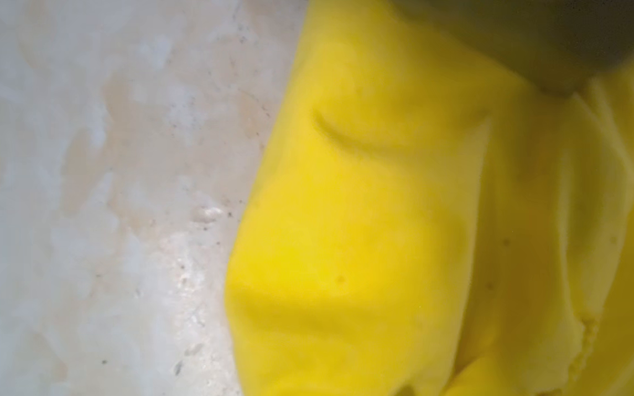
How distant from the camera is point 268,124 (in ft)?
0.440

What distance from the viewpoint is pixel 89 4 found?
0.144 metres

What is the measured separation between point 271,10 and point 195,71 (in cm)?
3.4

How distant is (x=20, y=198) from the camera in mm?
138

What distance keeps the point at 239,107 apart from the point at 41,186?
0.241 feet

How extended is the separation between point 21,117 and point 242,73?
7.9 cm

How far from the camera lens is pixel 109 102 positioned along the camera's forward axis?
5.49 inches

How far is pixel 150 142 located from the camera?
13.7 centimetres

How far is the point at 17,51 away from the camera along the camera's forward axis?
0.472 feet

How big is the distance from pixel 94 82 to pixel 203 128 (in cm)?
4.2

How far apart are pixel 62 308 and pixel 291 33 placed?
0.119 metres

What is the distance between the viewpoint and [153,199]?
0.135 m

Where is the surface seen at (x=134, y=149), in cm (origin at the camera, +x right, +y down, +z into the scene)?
(-6.3, -1.6, 13.7)

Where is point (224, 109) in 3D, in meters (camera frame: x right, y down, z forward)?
(-0.032, -0.029, 0.136)

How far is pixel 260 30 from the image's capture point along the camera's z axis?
138mm

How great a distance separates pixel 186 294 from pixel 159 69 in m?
0.075

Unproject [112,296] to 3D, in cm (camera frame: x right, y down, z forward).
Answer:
(-7.0, 3.2, 13.2)

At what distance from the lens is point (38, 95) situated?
142mm
